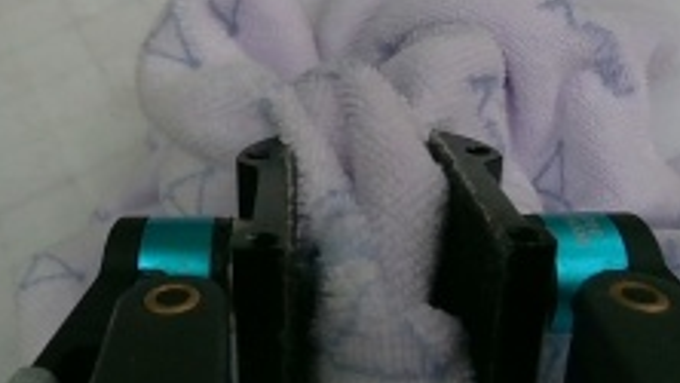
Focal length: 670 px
Euclidean the surface at (148, 268)–the surface at (457, 360) = 41 mm
the surface at (457, 360) distance from viewpoint = 89 mm
spatial distance the surface at (203, 252) to the surface at (271, 225) = 9 mm
the surface at (650, 96) distance from the surface at (277, 166) = 151 mm
